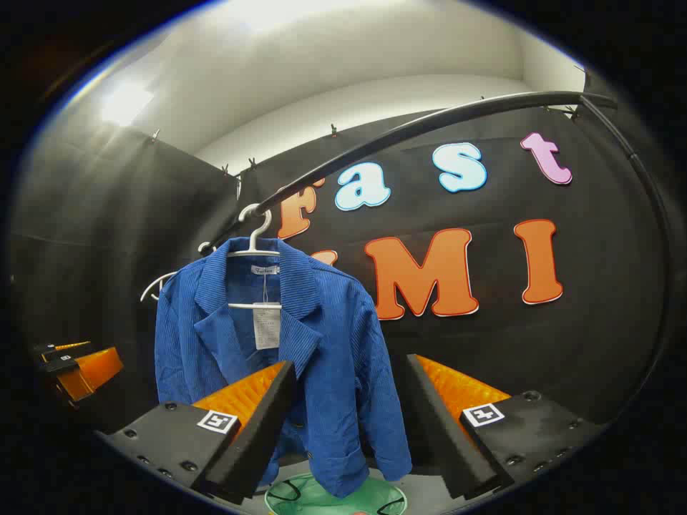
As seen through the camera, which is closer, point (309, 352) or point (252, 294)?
point (309, 352)

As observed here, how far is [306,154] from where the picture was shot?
1061 mm

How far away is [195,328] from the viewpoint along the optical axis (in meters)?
0.300

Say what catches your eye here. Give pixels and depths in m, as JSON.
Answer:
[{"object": "jacket", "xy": [321, 350], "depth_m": 0.305}]

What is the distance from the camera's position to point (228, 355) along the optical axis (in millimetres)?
293

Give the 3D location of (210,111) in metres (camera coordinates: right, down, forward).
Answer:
(-1.322, -1.661, 1.533)

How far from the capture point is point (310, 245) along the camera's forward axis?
94.0 cm

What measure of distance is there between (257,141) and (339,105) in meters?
0.785

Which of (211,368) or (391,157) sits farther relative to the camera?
(391,157)

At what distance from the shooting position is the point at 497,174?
63.9 centimetres

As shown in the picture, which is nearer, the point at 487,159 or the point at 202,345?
the point at 202,345

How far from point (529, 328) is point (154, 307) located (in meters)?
1.350

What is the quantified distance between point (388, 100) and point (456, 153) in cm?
95.7

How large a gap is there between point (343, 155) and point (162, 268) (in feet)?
3.058

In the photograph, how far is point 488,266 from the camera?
619 mm

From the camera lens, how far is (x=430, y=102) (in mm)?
1086

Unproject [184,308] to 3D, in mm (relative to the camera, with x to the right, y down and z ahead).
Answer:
(-264, 95, 304)

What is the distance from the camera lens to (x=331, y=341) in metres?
0.313
